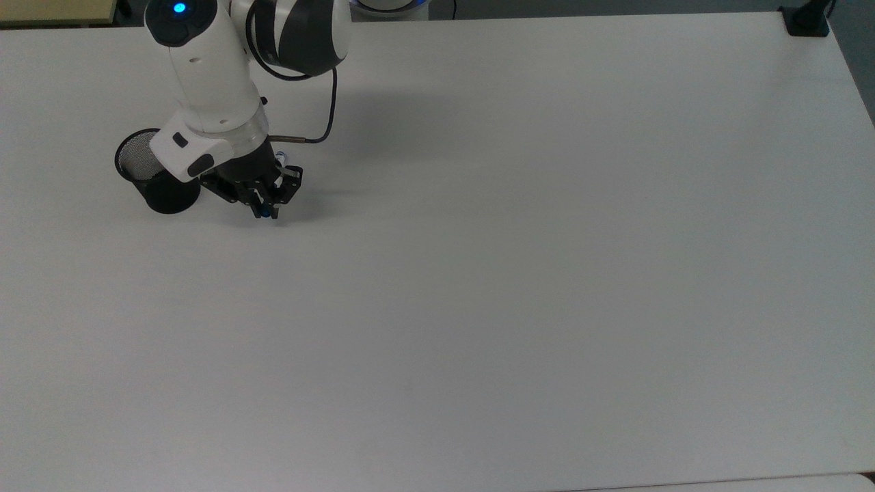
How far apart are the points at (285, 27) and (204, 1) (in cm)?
8.3
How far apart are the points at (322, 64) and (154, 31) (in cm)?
16.7
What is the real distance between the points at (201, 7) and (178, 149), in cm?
16.8
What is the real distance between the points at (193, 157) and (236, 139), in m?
0.049
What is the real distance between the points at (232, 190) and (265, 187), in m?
0.066
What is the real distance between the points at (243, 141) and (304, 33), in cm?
14.3
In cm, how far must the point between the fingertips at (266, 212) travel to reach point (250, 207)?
2.9
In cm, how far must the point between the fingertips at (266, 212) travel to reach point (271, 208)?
3.2
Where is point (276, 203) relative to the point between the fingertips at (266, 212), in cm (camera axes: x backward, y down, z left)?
3.4, -1.0, -2.3
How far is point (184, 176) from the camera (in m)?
0.670
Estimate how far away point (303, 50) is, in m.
0.632
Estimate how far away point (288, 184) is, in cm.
79.7
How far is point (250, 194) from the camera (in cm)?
84.0
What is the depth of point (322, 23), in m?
0.623
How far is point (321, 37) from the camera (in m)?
0.629
